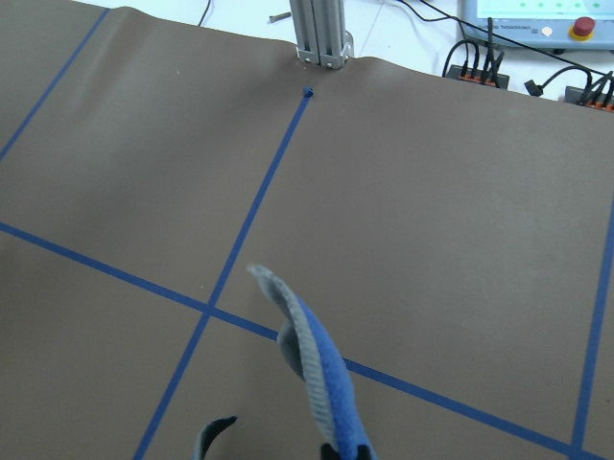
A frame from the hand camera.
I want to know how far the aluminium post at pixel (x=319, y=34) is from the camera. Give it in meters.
Approx. 0.586 m.
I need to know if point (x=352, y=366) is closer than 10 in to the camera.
No.
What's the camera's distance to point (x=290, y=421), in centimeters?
Approx. 45.4 cm.
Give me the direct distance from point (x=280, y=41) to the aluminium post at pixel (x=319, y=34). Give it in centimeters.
Approx. 10.4 cm.
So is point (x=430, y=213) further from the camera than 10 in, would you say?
Yes.
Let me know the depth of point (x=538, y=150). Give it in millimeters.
Approx. 541 mm.
